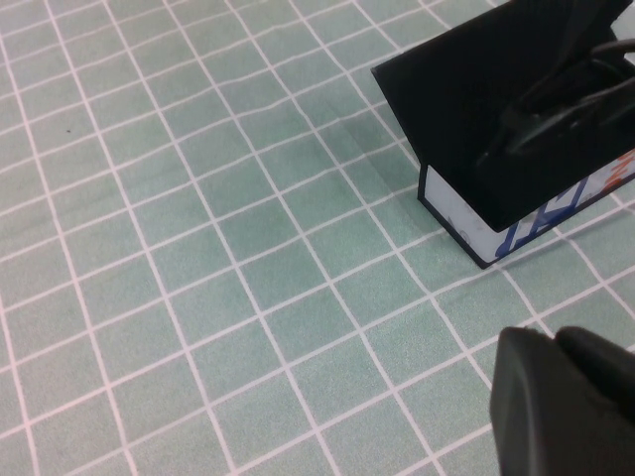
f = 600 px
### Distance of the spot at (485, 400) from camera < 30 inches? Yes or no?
Yes

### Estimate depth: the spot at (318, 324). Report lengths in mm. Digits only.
347

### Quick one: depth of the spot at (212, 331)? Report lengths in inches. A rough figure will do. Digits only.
14

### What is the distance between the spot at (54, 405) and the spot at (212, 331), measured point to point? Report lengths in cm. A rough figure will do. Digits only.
9

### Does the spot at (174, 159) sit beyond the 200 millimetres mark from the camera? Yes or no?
Yes

